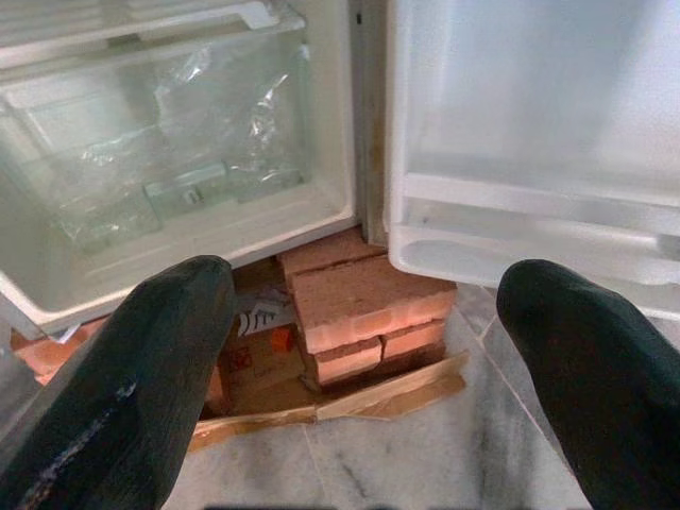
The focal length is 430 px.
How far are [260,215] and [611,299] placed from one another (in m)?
0.54

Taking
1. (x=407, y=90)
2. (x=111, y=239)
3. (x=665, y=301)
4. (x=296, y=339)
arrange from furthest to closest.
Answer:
(x=296, y=339) > (x=111, y=239) > (x=665, y=301) > (x=407, y=90)

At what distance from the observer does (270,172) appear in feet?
1.96

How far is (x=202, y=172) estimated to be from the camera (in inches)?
21.90

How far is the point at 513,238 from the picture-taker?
39.7 cm

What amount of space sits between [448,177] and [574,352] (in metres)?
0.32

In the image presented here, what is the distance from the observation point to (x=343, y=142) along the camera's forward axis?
0.51 m

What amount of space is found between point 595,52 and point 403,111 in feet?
0.53

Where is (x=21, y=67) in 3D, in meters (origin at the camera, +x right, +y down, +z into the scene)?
(-0.292, -0.172, 0.389)

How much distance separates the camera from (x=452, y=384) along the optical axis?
66.7cm

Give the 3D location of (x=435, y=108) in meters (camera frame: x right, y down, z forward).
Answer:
(0.087, -0.138, 0.403)

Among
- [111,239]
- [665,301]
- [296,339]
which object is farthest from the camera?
[296,339]

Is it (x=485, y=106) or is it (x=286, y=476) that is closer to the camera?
(x=485, y=106)

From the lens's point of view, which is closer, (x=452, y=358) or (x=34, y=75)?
(x=34, y=75)

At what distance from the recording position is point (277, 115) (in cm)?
54.1

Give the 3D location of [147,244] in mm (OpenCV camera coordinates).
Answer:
(-253, -14, 556)

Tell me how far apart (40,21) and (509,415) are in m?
0.76

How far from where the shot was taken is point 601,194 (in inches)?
16.60

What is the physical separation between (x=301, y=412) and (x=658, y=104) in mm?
534

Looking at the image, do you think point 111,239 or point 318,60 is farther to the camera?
point 111,239

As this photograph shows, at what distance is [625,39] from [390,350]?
0.44 meters

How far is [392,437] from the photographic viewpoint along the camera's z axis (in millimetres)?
630

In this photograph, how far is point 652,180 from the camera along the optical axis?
40.0 centimetres
